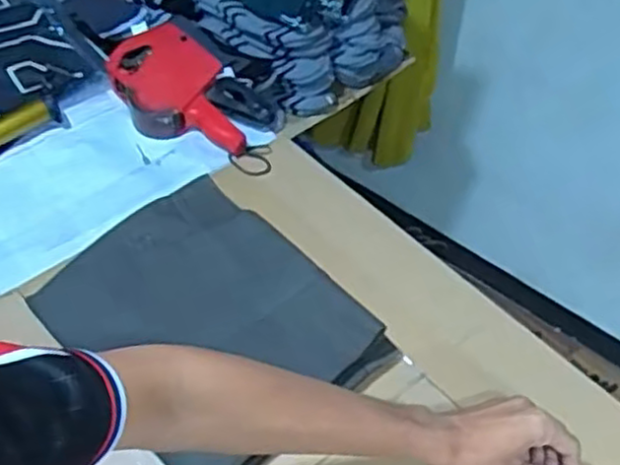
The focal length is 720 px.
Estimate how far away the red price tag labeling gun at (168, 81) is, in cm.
92.0
